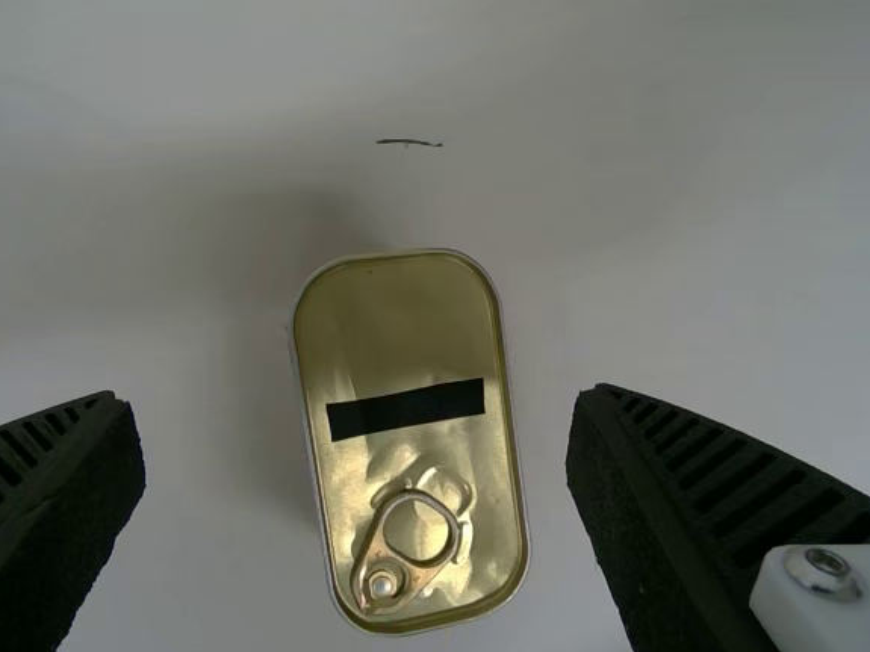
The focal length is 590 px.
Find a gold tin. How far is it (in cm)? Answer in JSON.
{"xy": [398, 339], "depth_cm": 14.7}
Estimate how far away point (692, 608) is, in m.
0.069
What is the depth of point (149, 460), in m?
0.184
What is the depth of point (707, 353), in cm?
22.9
